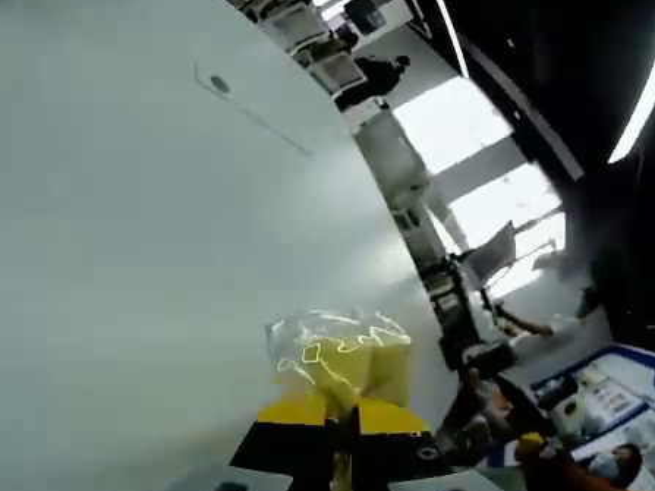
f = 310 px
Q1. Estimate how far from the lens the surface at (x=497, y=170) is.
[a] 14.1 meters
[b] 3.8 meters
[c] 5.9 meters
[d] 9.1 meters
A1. [b]

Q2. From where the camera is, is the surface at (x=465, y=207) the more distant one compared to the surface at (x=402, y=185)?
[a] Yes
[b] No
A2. [a]

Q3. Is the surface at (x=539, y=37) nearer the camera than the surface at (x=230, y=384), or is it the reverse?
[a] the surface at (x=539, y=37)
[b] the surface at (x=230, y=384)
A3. [b]

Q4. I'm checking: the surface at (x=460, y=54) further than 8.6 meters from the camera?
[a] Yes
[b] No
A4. [b]

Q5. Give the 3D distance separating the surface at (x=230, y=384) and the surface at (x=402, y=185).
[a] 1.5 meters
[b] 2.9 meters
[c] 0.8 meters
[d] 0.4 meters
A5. [a]

